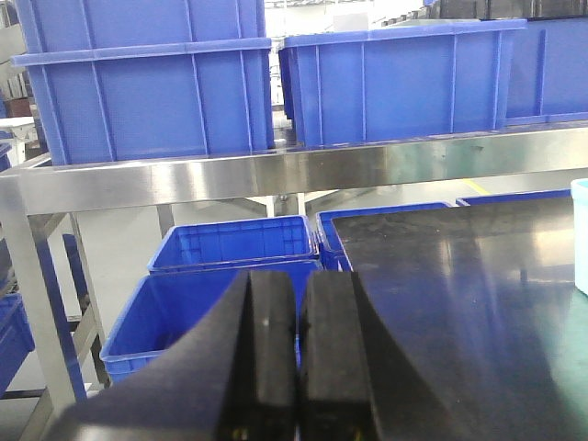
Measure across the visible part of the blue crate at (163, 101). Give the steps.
Physical span ≈ 32.6 cm
Endpoints: (39, 110), (269, 94)
Span in pixels = √((269 - 39)² + (110 - 94)²) = 231 px
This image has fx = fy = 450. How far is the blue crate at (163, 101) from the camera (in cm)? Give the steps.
Depth = focal length · physical span / span in pixels = 450 · 32.6 / 231 = 63.5 cm
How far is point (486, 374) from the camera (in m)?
0.33
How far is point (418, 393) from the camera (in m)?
0.07
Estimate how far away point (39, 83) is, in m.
0.63
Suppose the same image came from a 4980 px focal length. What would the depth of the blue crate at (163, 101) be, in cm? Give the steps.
Depth = focal length · physical span / span in pixels = 4980 · 32.6 / 231 = 702.8 cm
